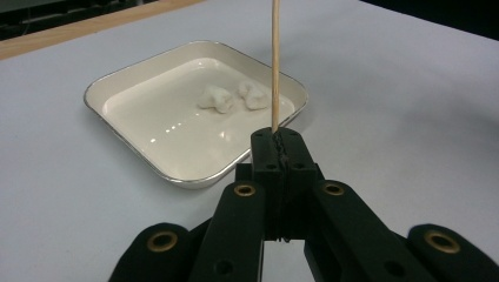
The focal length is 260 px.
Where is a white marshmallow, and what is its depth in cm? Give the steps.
Pixel: (215, 98)
Edge pixels: (203, 95), (232, 103)
Apparent size = sqrt((232 - 203)**2 + (103 - 95)**2) = 30 px
Actual size ~ 2.8 cm
Distance from the camera = focal length * actual size / apparent size = 260 * 2.8 / 30 = 24.3 cm
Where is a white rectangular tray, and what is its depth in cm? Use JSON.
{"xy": [190, 140], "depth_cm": 20.3}
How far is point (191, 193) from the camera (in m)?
0.172
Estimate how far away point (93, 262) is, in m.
0.139
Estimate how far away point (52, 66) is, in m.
0.262
